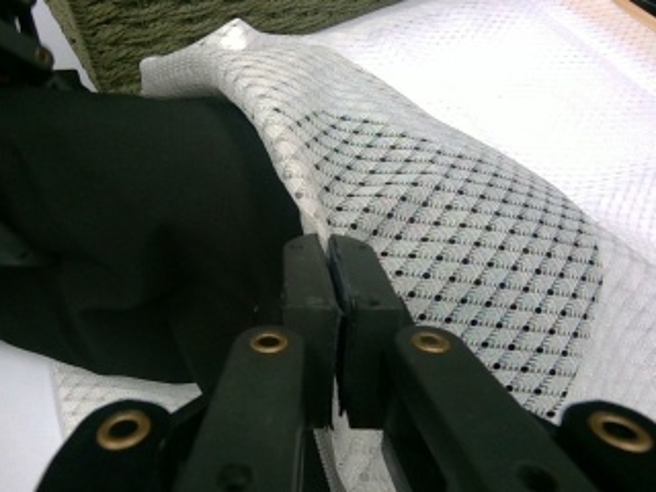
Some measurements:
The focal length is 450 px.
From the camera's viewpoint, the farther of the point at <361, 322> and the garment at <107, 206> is the garment at <107, 206>.
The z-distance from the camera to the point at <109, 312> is 166 millimeters.
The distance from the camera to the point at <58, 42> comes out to 285 millimeters.
